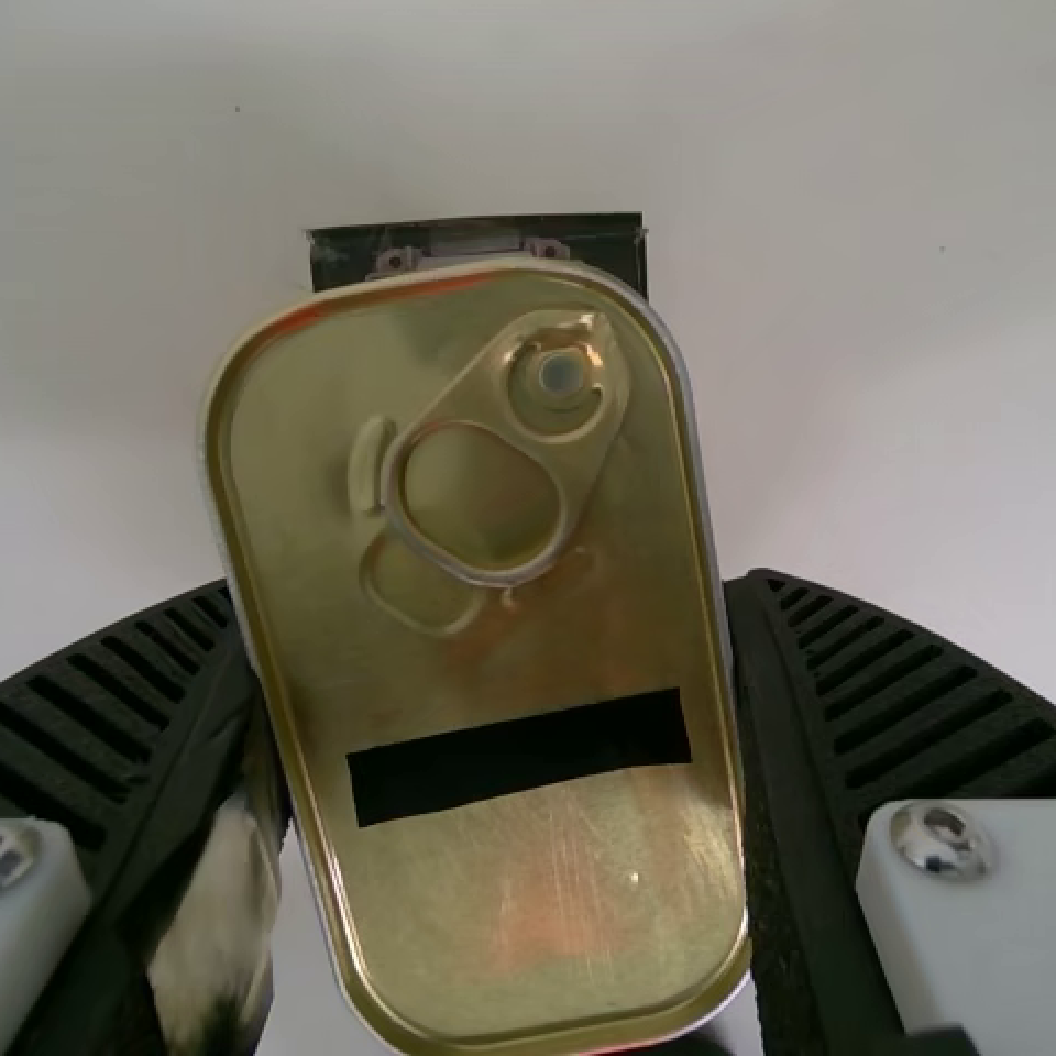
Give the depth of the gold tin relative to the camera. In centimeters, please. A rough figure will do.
10 centimeters
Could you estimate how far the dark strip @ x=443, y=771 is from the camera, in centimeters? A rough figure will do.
10 centimeters
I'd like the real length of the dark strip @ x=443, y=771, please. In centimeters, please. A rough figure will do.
4 centimeters
